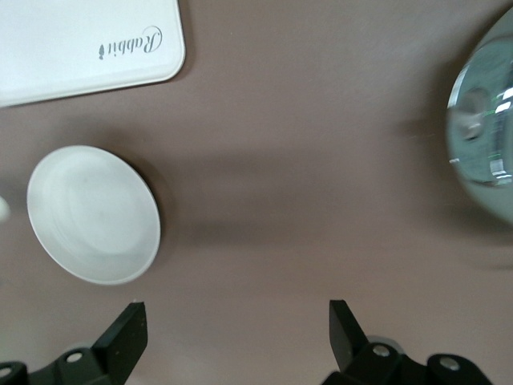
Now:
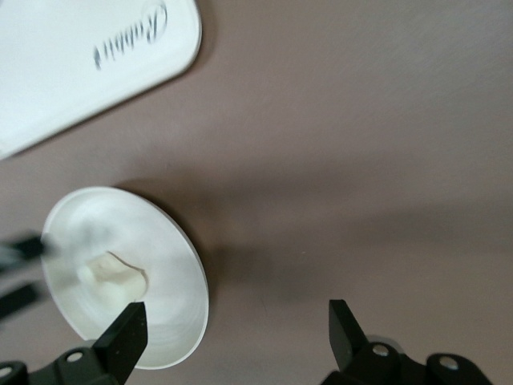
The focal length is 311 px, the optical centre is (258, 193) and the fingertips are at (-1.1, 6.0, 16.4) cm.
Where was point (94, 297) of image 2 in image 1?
[72, 235]
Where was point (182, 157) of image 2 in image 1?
[156, 136]
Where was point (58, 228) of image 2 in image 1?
[44, 173]
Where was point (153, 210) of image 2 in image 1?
[129, 170]
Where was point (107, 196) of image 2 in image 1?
[92, 153]
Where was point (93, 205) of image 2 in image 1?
[78, 158]
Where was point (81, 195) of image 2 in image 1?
[71, 150]
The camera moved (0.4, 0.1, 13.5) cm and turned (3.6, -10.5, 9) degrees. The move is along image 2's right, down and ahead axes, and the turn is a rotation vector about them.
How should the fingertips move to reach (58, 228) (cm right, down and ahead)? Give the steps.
Match in image 1: (44, 173)
Lens distortion: small
With the camera's turn undone = (44, 173) rotated by (-3.6, 10.5, -9) degrees = (120, 220)
Parallax in x = 120 − 58 = 62 px
Pixels from centre = 120 − 258 = -138 px
Depth = (focal length × move right − pixels from centre × move ahead) ÷ parallax = (311 × 0.4 − (-138) × 13.5) ÷ 62 = (124.4 − (-1863)) ÷ 62 = 1987.4 ÷ 62 = 32.1 cm
Right of the camera ≈ -20.9 cm
Down from the camera ≈ 3.7 cm
Offset = (right, down, depth) − fingertips = (-20.9, 3.7, 32.1) − (-1.1, 6.0, 16.4) = (-19.8, -2.3, 15.7) cm
If I closed now, would that point be between the fingertips? no
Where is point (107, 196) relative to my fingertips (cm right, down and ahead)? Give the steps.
Match in image 1: (92, 153)
Lens distortion: small
With the camera's turn undone = (92, 153) rotated by (-3.6, 10.5, -9) degrees = (157, 195)
Parallax in x = 157 − 107 = 50 px
Pixels from centre = 157 − 258 = -101 px
Depth = (focal length × move right − pixels from centre × move ahead) ÷ parallax = (311 × 0.4 − (-101) × 13.5) ÷ 50 = (124.4 − (-1363.5)) ÷ 50 = 1487.9 ÷ 50 = 29.8 cm
Right of the camera = (x − centre x) × depth ÷ focal length = (107 − 258) × 29.8 ÷ 311 = -14.5 cm
Down from the camera = (y − centre y) × depth ÷ focal length = (196 − 193) × 29.8 ÷ 311 = 0.3 cm
Offset = (right, down, depth) − fingertips = (-14.5, 0.3, 29.8) − (-1.1, 6.0, 16.4) = (-13.4, -5.7, 13.4) cm
If I closed now, would that point be between the fingertips? no
